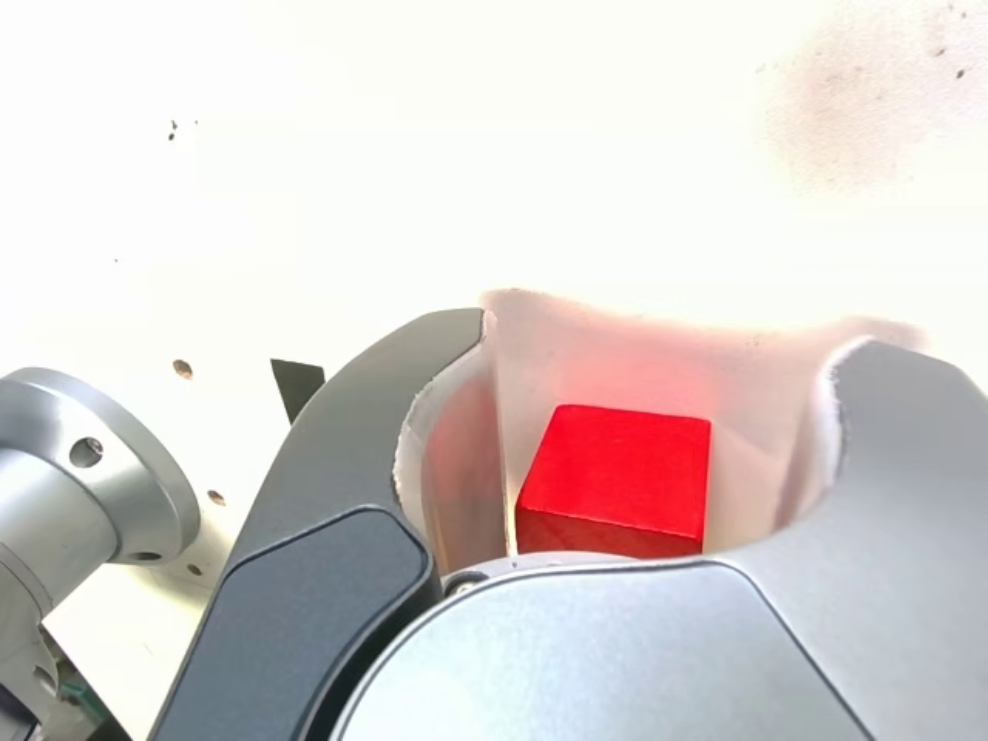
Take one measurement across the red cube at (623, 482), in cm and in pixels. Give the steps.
Actual span ≈ 3.8 cm
Opposite edges: (527, 477), (705, 487)
Apparent span = √((705 − 527)² + (487 − 477)²) = 178 px
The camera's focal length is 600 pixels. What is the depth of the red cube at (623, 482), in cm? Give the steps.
Depth = focal length × actual span / apparent span = 600 × 3.8 / 178 = 12.8 cm
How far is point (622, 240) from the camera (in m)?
0.133
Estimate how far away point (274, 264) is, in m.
0.171
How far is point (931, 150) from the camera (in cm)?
10.6
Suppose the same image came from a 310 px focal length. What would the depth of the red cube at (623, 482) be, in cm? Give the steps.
Depth = focal length × actual span / apparent span = 310 × 3.8 / 178 = 6.6 cm
